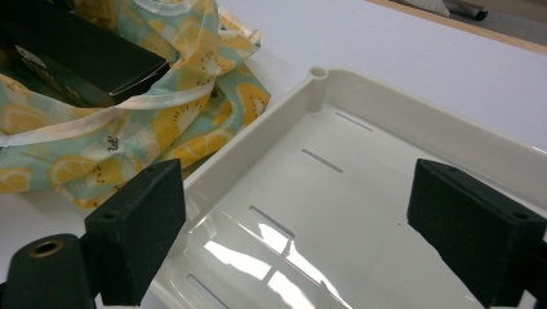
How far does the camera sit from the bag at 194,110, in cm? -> 16.5
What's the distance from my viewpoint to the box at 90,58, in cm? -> 19.4
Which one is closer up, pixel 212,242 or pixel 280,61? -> pixel 212,242
